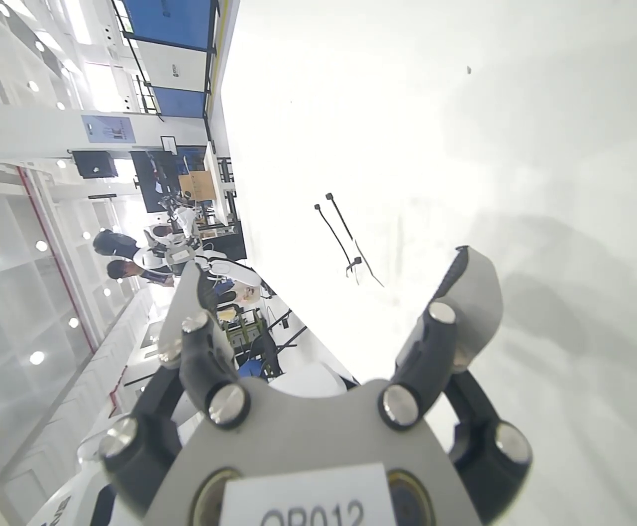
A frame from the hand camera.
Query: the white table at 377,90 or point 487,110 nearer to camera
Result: Point 487,110.
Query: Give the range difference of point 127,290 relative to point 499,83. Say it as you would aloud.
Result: Five thousand three hundred fifty-one millimetres.
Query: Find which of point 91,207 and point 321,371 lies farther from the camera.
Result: Point 91,207.
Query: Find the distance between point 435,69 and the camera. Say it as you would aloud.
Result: One hundred thirty millimetres.
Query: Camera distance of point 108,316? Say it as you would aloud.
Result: Five thousand one hundred fifty-eight millimetres.
